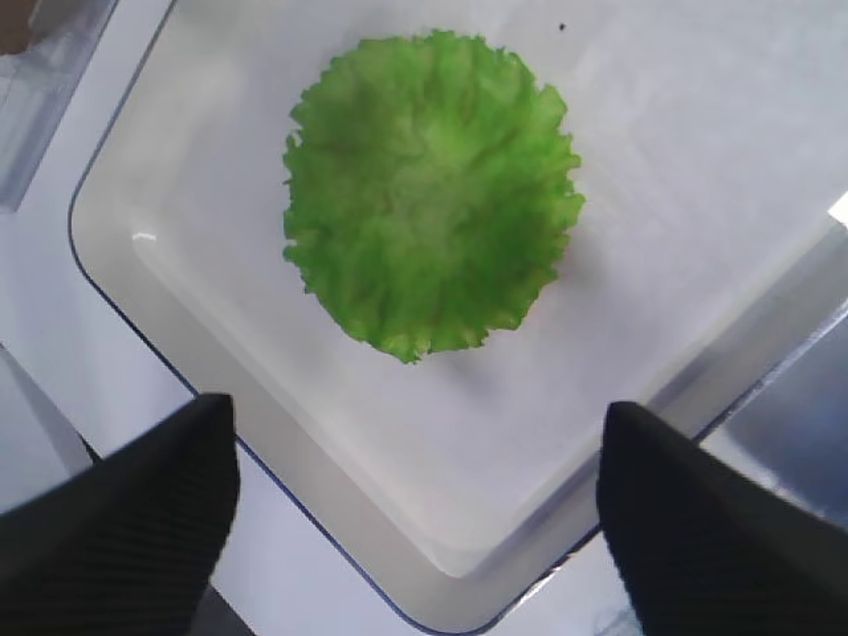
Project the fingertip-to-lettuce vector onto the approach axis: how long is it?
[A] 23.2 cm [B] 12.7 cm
B

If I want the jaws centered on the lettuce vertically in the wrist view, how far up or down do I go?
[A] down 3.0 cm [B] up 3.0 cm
B

